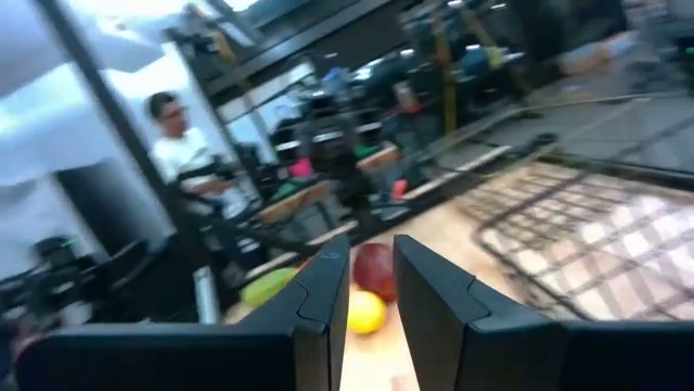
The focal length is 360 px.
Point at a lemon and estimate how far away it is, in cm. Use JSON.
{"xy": [367, 304], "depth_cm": 44.2}
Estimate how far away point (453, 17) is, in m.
4.25
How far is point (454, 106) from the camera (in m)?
4.30
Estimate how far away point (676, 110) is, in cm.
248.7
